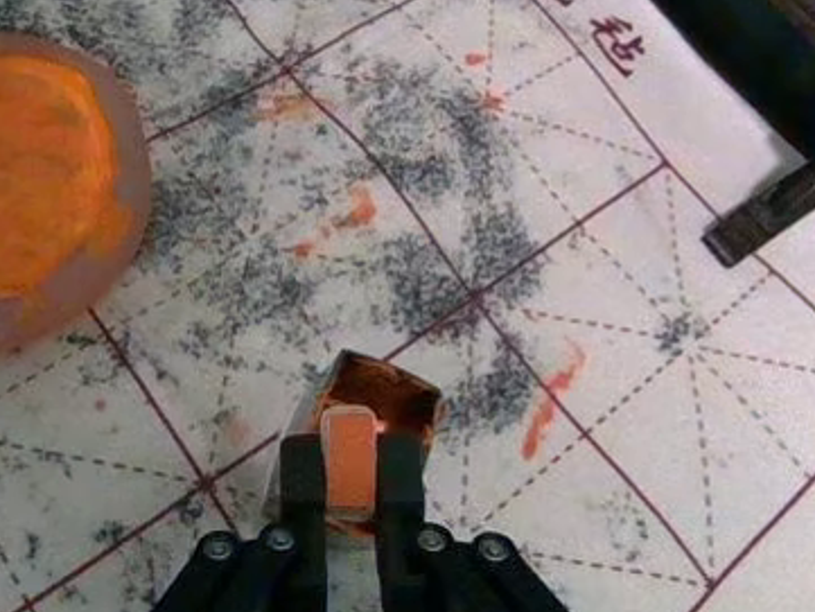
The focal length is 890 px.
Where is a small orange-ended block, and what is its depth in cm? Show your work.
Location: (348, 425)
Endpoints: (349, 405), (349, 520)
Apparent size = 520 - 405 = 115 px
Real size ≈ 1.9 cm
Depth = focal length × real size / apparent size = 890 × 1.9 / 115 = 14.7 cm
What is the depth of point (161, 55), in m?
0.302
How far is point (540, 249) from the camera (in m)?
0.287
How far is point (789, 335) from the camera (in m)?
0.285
